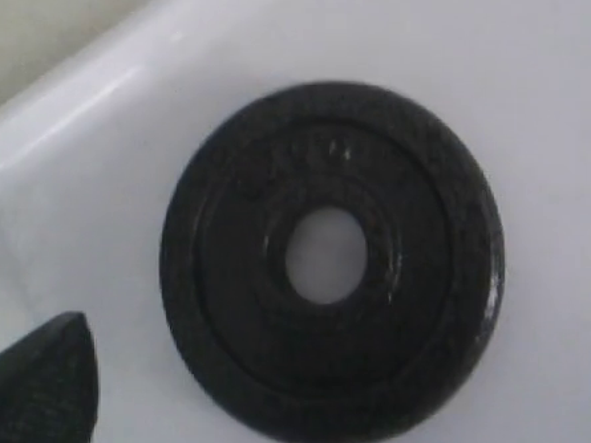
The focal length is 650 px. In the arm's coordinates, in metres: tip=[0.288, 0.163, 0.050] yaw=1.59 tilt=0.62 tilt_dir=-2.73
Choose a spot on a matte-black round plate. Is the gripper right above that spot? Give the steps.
Matte-black round plate: pixel (235, 271)
Spot straight below the gripper: (391, 349)
Gap right in the image ≈ -0.042 m
Gap up in the image ≈ 0.019 m
Image right, in the arm's axes = (cos(yaw), sin(yaw)) = (cos(1.59), sin(1.59)) = (-0.019, 1.000)
Image up, in the arm's axes = (-sin(yaw), cos(yaw)) = (-1.000, -0.019)
Move = gap right × image right + gap up × image up = -0.042 × (-0.019, 1.000) + 0.019 × (-1.000, -0.019) = (-0.018, -0.042) m
New position = tip + move = (0.288, 0.163) + (-0.018, -0.042) = (0.270, 0.121) m
Distance to move = √((-0.018)² + (-0.042)²) = 0.046 m
Lined up (within 0.02 m)? 0.046 ≥ 0.02, so no
